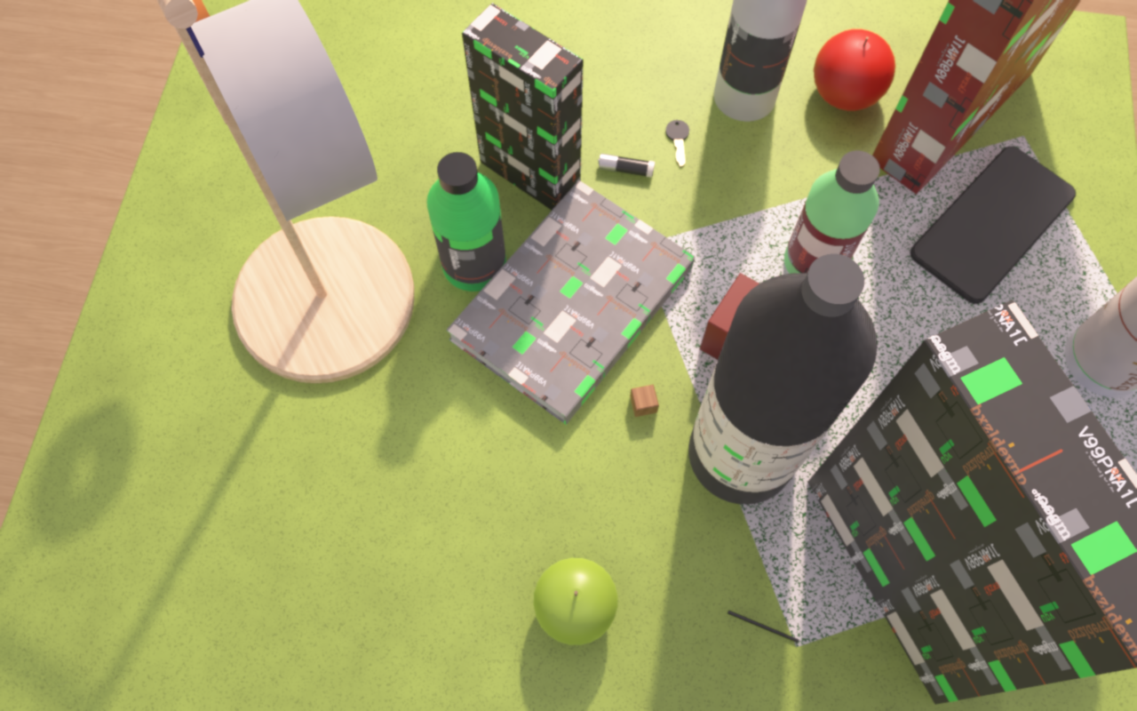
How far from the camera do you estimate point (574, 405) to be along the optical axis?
810 mm

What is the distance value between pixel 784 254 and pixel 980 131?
23.7 cm

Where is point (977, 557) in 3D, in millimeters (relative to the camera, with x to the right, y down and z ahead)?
(240, 118, 584)

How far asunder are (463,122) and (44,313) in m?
0.98

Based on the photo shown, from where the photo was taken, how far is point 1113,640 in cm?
48.7

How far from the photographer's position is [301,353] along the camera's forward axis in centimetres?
83.5

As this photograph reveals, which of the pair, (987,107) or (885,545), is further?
(987,107)

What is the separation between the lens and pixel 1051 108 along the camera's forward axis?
0.95 metres

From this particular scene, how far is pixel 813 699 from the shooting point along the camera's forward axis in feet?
2.44

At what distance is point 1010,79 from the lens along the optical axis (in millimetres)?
867

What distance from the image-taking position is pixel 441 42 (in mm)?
977

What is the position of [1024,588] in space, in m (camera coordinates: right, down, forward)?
(0.250, 0.128, 0.548)

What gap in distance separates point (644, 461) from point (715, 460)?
0.291 ft

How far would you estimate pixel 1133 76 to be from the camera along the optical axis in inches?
69.26

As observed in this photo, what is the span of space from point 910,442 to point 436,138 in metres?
0.53

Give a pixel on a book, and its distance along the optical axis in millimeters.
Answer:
[571, 300], 846 millimeters

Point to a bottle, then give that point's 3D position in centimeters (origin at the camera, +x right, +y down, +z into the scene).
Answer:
[466, 223], at (-7.9, -10.2, 77.2)

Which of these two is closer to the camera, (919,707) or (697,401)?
(919,707)
